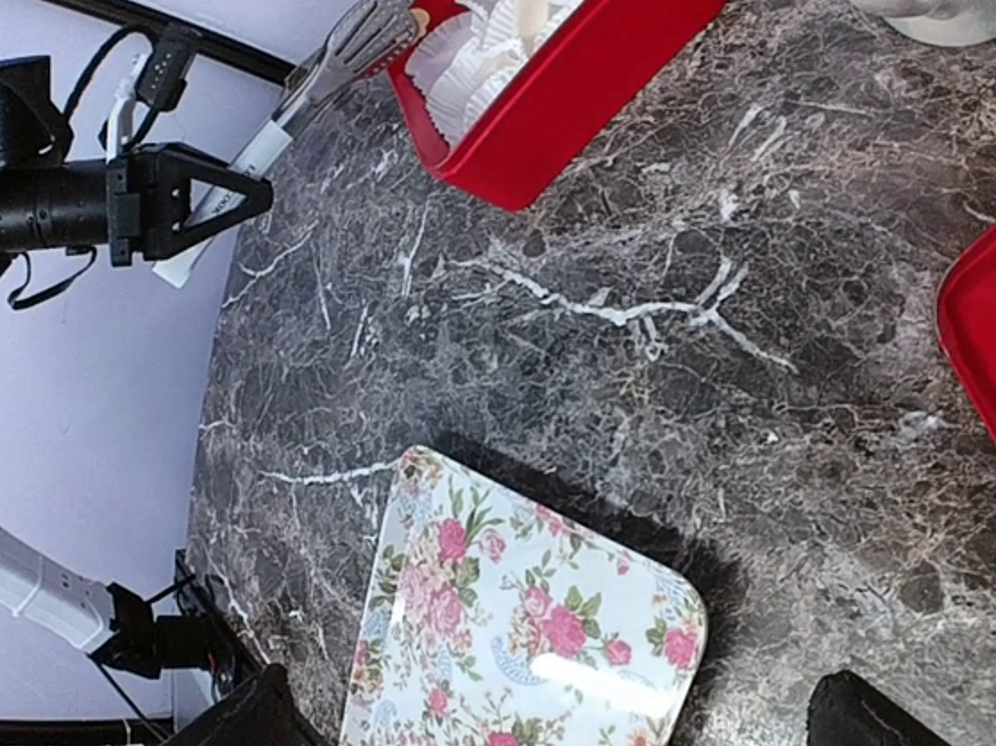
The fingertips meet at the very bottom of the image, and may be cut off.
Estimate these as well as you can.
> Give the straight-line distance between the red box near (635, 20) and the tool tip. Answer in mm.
282
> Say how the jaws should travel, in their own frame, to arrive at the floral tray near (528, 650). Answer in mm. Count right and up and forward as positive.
-12, -139, 139
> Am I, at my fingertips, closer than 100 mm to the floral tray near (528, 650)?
no
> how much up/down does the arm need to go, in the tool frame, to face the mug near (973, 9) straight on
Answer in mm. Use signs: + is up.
149
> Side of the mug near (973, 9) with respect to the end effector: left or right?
right
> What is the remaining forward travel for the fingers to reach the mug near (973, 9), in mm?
135
